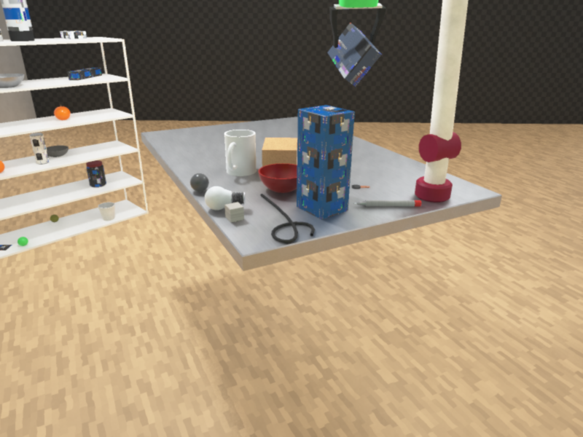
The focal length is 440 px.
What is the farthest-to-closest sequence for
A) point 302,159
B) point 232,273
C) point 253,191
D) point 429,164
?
1. point 232,273
2. point 253,191
3. point 429,164
4. point 302,159

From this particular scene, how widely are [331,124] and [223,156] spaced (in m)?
0.496

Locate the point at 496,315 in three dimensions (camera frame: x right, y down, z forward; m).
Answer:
(0.736, 0.347, 1.590)

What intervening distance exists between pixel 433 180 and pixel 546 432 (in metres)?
0.771

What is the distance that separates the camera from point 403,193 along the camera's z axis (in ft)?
3.122

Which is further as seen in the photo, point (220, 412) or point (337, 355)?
point (337, 355)

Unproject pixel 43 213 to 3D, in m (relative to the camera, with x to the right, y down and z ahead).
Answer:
(-1.318, -0.025, 2.353)

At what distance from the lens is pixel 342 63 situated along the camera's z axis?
1.092m

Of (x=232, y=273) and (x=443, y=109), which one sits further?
(x=232, y=273)

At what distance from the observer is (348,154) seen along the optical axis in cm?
81.1

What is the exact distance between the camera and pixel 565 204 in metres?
2.529

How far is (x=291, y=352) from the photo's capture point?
4.606 ft

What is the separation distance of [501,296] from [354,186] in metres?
1.046

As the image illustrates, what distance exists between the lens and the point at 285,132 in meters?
1.433

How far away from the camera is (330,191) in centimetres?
81.5

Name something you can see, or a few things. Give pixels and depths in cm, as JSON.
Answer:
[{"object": "box", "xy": [353, 54], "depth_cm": 106.1}, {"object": "mug", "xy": [240, 152], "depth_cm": 102.0}, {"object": "bulb", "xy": [222, 197], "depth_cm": 83.9}, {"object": "cube", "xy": [234, 212], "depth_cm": 80.6}]

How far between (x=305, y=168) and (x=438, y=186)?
0.919 feet

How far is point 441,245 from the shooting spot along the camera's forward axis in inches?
81.46
